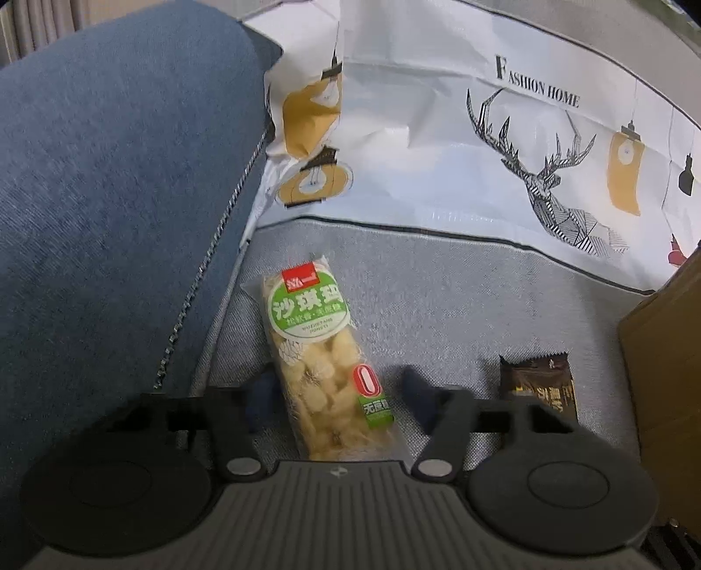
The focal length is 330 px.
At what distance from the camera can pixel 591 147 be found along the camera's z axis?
0.276 m

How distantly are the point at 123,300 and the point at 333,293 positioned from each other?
96mm

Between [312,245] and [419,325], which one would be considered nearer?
[419,325]

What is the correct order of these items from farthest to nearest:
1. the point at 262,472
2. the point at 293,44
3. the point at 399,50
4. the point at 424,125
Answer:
the point at 424,125
the point at 399,50
the point at 293,44
the point at 262,472

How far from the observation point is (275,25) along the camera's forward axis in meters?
0.163

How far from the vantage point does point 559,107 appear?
0.858ft

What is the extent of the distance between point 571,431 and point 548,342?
131 millimetres

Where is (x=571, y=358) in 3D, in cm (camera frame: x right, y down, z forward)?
(14.9, 4.1, 17.0)

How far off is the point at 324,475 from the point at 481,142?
0.337m

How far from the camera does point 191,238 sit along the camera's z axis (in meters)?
0.143

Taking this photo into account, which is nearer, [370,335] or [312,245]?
[370,335]

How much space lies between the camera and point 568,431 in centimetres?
6.5

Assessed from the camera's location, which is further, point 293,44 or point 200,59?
point 293,44

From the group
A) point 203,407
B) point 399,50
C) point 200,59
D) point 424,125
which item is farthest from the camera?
point 424,125

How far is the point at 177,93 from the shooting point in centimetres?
11.3

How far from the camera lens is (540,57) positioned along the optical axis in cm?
23.0

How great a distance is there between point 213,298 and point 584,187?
390mm

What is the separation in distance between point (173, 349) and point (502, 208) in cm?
26.3

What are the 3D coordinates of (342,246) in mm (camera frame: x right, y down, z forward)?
(1, -30, 207)

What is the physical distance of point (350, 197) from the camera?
229mm

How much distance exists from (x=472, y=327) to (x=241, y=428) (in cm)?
14.4

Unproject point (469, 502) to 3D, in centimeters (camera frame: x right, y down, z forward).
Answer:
(2.5, 4.0, 5.0)

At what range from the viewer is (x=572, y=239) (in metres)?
0.235
